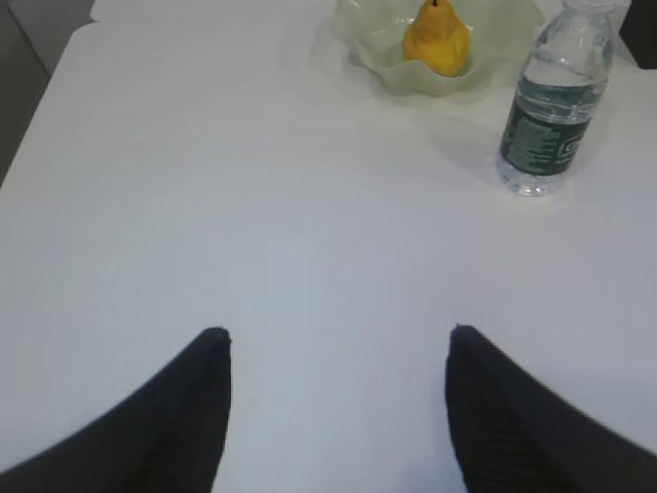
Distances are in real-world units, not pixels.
What distance is there between the point at (x=18, y=453) and the point at (x=211, y=465)? Tell me briefly.
Roughly 27.6 cm in a straight line.
Compute the depth of the point at (x=164, y=227) in camera coordinates. Tell me briefly.
The point at (x=164, y=227) sits about 41.5 cm away.
Which of these is closer to the viewer: the point at (x=18, y=453) or the point at (x=17, y=327)? Tell me briefly.
The point at (x=18, y=453).
What's the z-distance of the point at (x=655, y=226) from the camera? Tell me briefly.
It's about 40.0 cm away.
Which is further off, the point at (x=211, y=465) or the point at (x=596, y=85)? Tell me briefly.
The farther one is the point at (x=596, y=85).
I'd like the distance from the camera to the point at (x=623, y=221). Tell me briefly.
About 40.3 cm from the camera.
Not the pixel distance, the real one: how far is the point at (x=164, y=227) from the point at (x=655, y=226)? Tell me briefly.
Around 39.1 cm, point to point.
What's the as-the-crow-flies distance from the point at (x=596, y=85) to the point at (x=17, y=327)? Tell me briefly.
My estimate is 43.4 cm.
